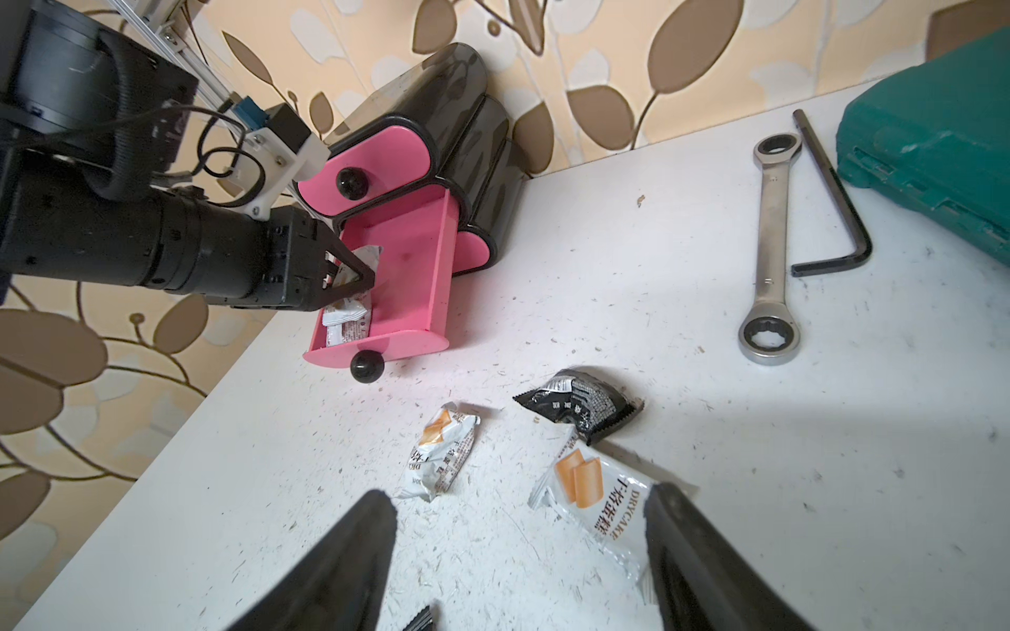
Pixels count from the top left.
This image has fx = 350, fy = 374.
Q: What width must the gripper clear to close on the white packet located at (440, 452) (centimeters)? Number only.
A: 3.9
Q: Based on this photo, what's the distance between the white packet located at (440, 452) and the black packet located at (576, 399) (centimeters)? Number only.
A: 11.9
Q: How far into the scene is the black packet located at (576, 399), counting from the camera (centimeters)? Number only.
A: 24.3
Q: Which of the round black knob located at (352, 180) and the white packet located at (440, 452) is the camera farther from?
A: round black knob
